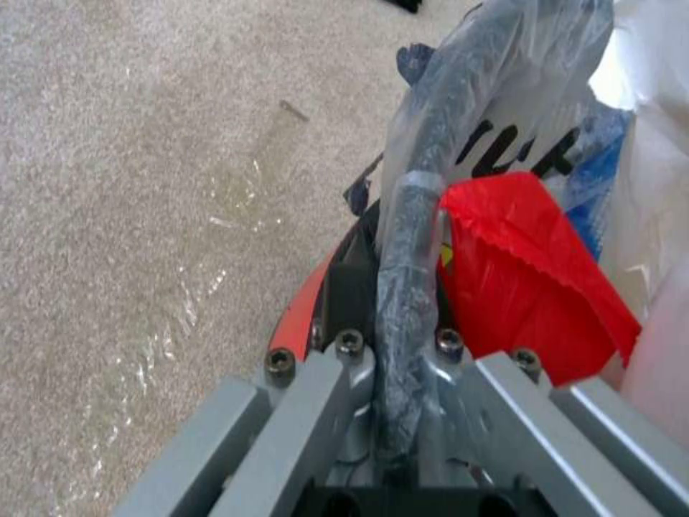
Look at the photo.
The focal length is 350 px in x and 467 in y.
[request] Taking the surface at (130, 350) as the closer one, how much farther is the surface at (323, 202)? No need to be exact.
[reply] Something like 13 cm.
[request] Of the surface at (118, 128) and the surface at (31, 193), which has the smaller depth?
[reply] The surface at (31, 193).
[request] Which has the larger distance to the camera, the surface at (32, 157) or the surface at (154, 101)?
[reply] The surface at (154, 101) is further away.
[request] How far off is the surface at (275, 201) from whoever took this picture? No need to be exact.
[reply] Roughly 42 cm from the viewpoint.
